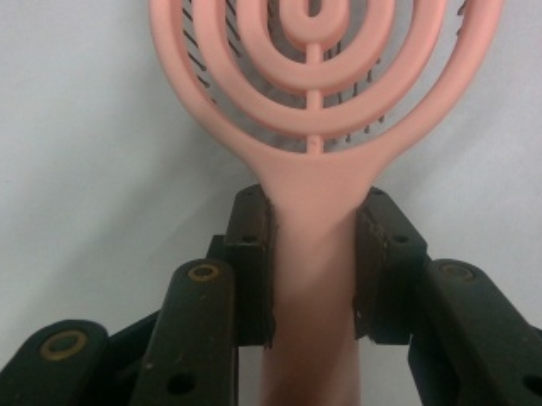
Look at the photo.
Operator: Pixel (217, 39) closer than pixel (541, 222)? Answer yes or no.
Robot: Yes.
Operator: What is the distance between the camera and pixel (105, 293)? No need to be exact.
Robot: 129 mm.
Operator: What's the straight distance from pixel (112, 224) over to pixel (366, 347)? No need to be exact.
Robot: 95 mm.
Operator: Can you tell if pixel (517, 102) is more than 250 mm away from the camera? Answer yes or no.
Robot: No.
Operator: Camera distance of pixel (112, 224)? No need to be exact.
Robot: 128 mm.
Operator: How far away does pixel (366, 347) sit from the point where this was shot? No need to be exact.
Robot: 118 mm.
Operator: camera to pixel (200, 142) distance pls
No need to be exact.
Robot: 124 mm.
